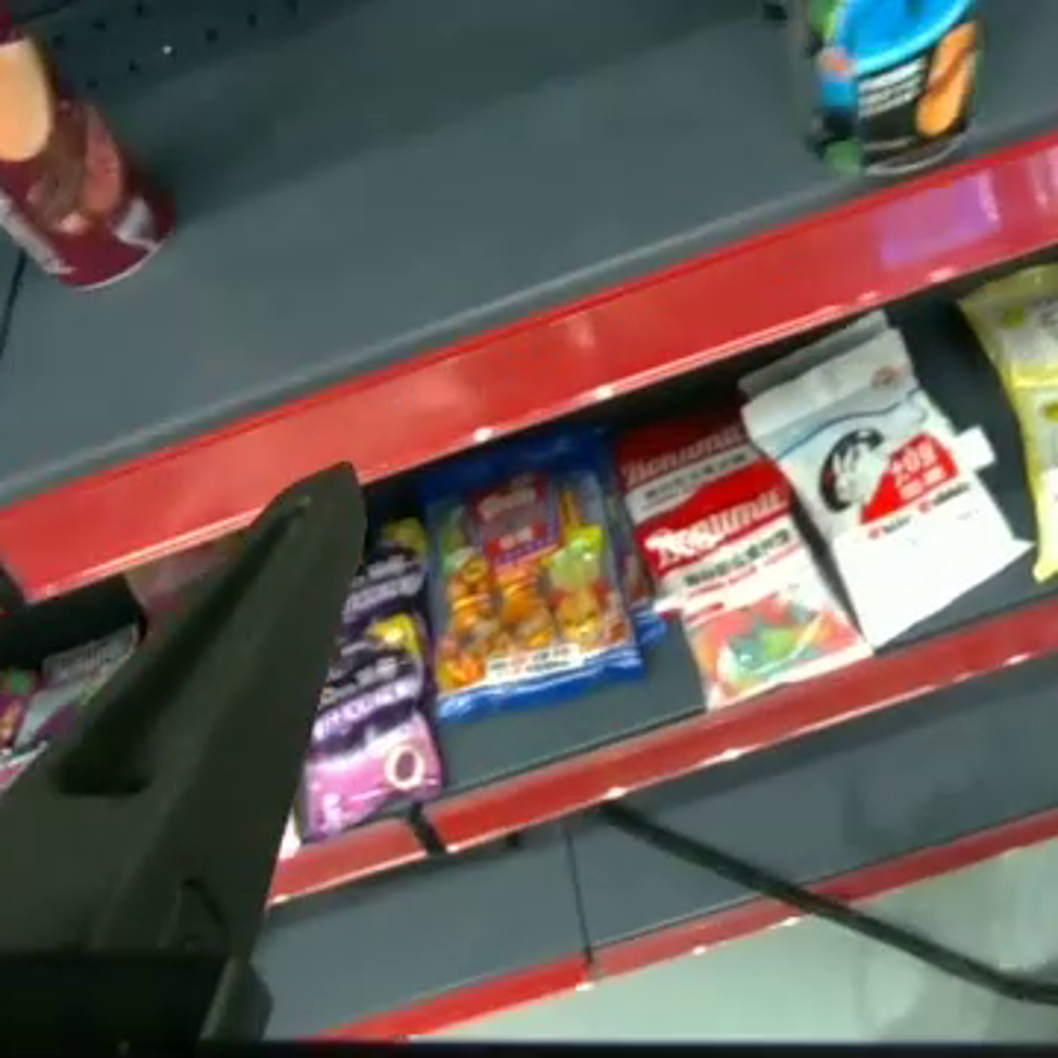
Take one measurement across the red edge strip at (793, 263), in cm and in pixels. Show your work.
Real size ≈ 3.9 cm
Edges: (780, 226), (814, 323)
Size in the image = √((814 − 780)² + (323 − 226)²) = 103 px
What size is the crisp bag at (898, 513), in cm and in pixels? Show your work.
Real size ≈ 20.7 cm
Edges: (812, 372), (952, 600)
Size in the image = √((952 − 812)² + (600 − 372)²) = 268 px
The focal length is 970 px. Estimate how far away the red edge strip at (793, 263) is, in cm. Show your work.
Distance from the camera = focal length × real size / size in the image = 970 × 3.9 / 103 = 36.7 cm
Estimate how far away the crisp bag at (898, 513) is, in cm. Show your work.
Distance from the camera = focal length × real size / size in the image = 970 × 20.7 / 268 = 74.9 cm
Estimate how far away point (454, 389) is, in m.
0.376
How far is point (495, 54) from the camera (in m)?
0.476
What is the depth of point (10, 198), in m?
0.414
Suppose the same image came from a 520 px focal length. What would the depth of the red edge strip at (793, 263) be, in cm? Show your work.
Distance from the camera = focal length × real size / size in the image = 520 × 3.9 / 103 = 19.7 cm
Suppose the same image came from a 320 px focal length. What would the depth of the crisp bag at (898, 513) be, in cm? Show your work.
Distance from the camera = focal length × real size / size in the image = 320 × 20.7 / 268 = 24.7 cm
